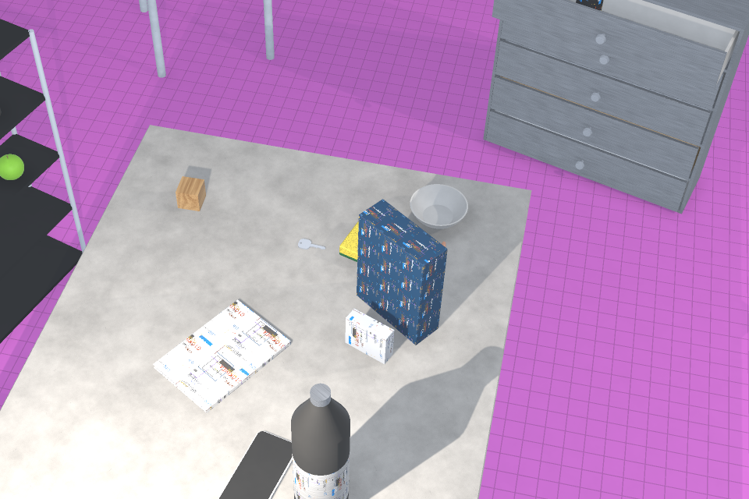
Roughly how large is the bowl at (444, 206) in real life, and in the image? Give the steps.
Actual size ≈ 11.4 cm
Edges: (410, 206), (467, 206)
Size in the image = 467 - 410 = 57 px
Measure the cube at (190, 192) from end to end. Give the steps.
Actual size ≈ 6.4 cm
Edges: (188, 209), (193, 178)
Size in the image = sqrt((193 - 188)^2 + (209 - 178)^2) = 31 px
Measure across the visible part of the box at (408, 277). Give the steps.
Actual size ≈ 19.2 cm
Edges: (358, 235), (440, 304)
Size in the image = sqrt((440 - 358)^2 + (304 - 235)^2) = 107 px
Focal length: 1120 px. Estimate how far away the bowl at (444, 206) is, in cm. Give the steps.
Distance = focal length * actual size / size in the image = 1120 * 11.4 / 57 = 224.0 cm
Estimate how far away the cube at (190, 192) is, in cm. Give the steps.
Distance = focal length * actual size / size in the image = 1120 * 6.4 / 31 = 231.2 cm
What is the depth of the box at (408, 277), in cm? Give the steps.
Distance = focal length * actual size / size in the image = 1120 * 19.2 / 107 = 201.0 cm
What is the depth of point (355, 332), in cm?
200.5
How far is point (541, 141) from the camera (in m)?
3.54
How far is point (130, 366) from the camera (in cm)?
199.8
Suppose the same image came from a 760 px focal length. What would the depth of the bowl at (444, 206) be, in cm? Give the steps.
Distance = focal length * actual size / size in the image = 760 * 11.4 / 57 = 152.0 cm
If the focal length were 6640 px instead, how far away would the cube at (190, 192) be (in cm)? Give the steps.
Distance = focal length * actual size / size in the image = 6640 * 6.4 / 31 = 1370.8 cm
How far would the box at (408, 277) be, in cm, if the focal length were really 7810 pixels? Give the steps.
Distance = focal length * actual size / size in the image = 7810 * 19.2 / 107 = 1401.4 cm
